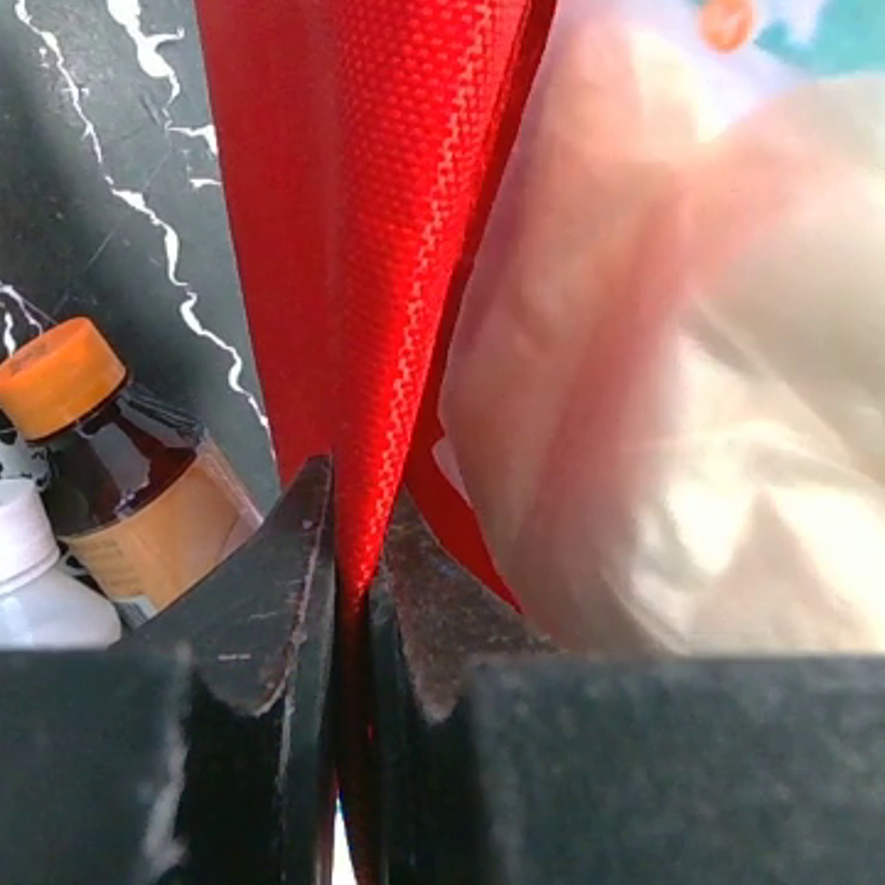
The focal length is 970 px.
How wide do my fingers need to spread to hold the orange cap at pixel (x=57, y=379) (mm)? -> 27
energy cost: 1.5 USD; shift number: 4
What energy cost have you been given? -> 1.5 USD
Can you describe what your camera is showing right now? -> My dark gripper jaws are holding a piece of red woven fabric, with two bottles on a black, white-veined surface to the left and a pale, crumpled material to the right.
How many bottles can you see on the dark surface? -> There are two bottles in view.
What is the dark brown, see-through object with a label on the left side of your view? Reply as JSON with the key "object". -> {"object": "bottle"}
